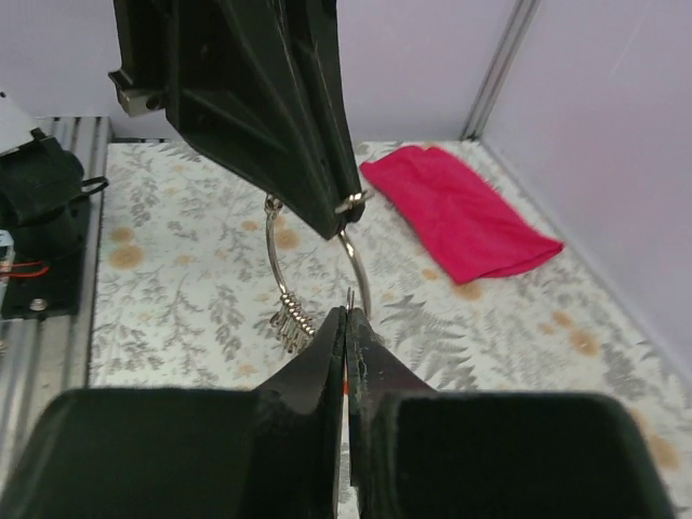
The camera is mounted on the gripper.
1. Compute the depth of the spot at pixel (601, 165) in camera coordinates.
66.8cm
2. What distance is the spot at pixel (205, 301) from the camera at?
49.9cm
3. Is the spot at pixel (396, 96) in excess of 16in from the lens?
yes
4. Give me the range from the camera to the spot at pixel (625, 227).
64.3cm
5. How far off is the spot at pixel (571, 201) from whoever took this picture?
73.1cm
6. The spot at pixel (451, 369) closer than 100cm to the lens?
yes
